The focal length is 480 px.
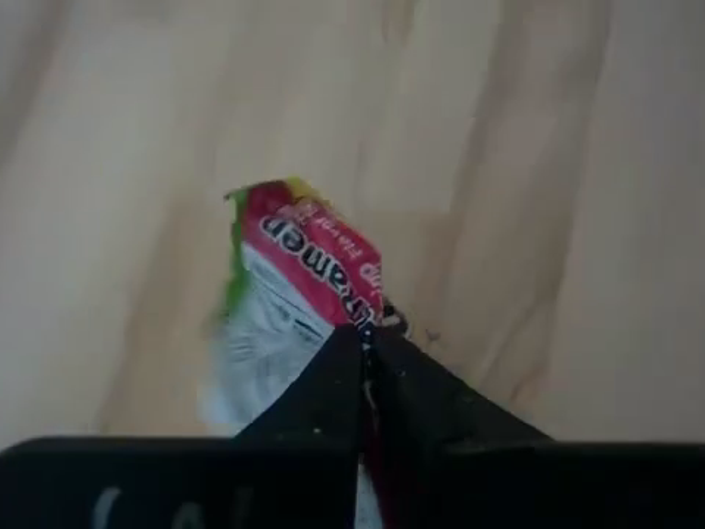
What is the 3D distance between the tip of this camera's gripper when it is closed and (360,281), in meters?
0.02

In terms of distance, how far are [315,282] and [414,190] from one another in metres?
0.12

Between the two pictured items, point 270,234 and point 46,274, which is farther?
point 46,274

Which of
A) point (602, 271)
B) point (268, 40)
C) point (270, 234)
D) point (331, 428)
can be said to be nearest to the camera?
point (331, 428)

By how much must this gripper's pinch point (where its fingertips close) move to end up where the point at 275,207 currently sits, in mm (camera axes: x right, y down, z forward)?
(-24, -35, 14)

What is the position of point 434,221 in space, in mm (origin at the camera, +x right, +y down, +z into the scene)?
(37, -20, 220)

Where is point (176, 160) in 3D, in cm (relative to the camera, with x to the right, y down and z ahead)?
(-9.2, -5.4, 24.5)

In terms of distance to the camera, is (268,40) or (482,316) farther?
(268,40)

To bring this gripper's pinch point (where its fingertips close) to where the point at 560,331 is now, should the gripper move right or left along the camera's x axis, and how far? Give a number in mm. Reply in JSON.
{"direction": "right", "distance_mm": 82}

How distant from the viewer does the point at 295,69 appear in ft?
0.82

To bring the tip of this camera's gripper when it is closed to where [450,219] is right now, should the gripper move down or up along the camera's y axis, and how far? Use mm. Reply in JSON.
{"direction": "up", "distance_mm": 40}

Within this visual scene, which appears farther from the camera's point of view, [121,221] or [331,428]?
[121,221]

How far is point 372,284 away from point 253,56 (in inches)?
7.59

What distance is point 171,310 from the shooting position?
8.85 inches

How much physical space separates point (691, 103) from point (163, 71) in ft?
0.86

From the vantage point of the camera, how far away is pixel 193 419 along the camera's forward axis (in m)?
0.21

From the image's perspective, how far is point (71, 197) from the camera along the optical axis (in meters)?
0.25

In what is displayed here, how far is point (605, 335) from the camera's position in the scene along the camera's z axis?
199mm

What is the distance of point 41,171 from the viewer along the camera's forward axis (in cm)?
25.4

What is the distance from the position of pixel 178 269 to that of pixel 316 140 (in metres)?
0.09

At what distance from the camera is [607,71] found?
22.7 centimetres

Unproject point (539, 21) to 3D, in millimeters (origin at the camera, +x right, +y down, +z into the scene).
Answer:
(91, -119, 238)

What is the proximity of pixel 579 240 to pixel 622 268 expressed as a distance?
20 millimetres

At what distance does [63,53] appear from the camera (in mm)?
273

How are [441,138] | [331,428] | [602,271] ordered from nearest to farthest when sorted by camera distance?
[331,428]
[602,271]
[441,138]

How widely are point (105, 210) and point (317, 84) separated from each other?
0.425 ft

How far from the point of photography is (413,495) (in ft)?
0.23
